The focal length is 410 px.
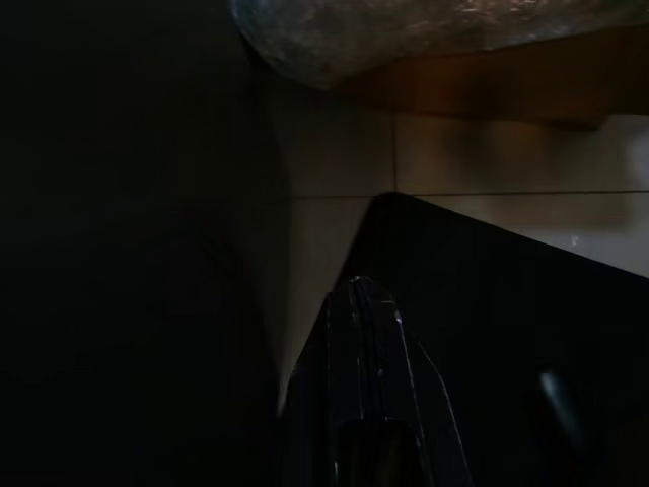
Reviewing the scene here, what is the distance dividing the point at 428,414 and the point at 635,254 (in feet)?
2.460

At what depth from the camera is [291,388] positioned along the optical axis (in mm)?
76

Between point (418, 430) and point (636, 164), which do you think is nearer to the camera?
point (418, 430)

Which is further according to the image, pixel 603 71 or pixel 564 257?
pixel 564 257

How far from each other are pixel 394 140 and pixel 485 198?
7.57 inches

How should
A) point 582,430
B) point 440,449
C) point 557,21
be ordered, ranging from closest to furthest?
1. point 440,449
2. point 557,21
3. point 582,430

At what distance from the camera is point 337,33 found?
424mm

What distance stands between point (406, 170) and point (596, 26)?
1.118 feet

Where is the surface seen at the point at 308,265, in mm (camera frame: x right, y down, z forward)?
(-28, 30, 666)

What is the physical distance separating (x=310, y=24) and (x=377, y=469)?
442mm

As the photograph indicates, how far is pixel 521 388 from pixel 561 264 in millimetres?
211

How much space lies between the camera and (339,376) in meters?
0.071

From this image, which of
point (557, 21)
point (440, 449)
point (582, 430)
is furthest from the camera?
point (582, 430)

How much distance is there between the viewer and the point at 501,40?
0.435m

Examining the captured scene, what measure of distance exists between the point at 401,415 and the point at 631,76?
2.016 feet

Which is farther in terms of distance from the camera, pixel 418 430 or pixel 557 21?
pixel 557 21

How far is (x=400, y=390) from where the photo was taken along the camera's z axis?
7.0 centimetres

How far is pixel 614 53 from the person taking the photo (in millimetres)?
470

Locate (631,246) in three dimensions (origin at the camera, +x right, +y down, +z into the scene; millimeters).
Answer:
(499, -2, 646)

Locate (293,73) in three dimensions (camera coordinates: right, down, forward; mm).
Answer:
(-39, -208, 477)

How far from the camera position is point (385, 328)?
0.081 m

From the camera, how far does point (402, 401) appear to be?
69mm

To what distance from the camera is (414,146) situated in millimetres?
733
